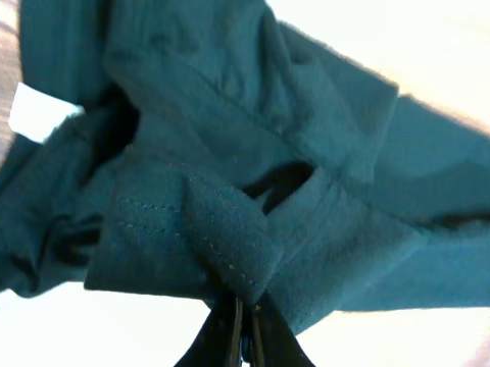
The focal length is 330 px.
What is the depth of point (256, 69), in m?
0.218
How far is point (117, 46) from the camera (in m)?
0.188
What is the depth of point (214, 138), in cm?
22.4
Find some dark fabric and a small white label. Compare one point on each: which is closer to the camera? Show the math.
Dark fabric: pixel (284, 179), depth ≈ 25.3 cm
Small white label: pixel (39, 111), depth ≈ 18.5 cm
Compare the depths: 18.5 < 25.3
Closer: small white label
